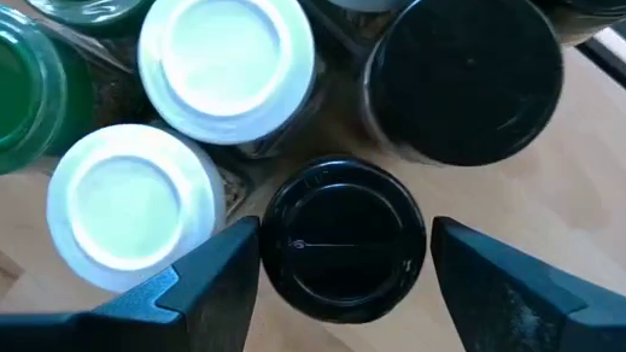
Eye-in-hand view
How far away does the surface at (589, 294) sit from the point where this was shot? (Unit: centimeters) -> 6.4 cm
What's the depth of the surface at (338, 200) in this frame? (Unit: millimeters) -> 100 mm
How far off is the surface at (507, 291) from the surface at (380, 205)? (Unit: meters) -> 0.036 m
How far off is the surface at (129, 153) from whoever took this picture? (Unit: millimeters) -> 98 mm
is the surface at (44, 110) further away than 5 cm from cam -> yes
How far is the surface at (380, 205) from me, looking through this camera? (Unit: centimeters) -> 10.0 cm
